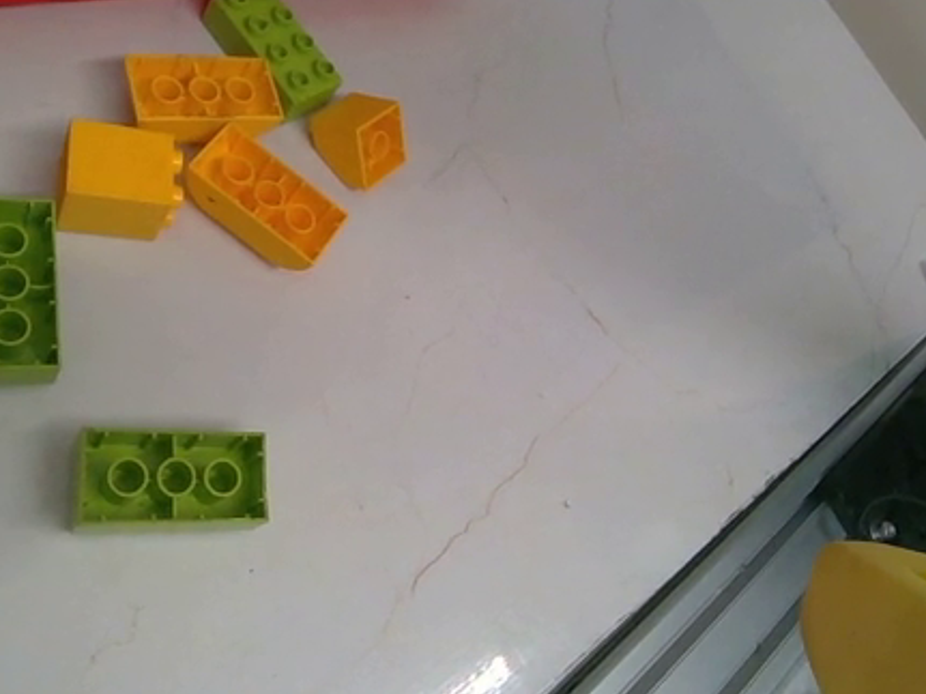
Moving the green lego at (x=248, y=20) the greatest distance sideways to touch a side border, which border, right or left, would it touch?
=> right
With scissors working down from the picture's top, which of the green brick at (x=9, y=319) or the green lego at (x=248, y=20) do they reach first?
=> the green lego
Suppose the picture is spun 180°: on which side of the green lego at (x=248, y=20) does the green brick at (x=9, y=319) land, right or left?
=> right
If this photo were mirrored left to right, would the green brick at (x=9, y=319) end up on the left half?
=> no
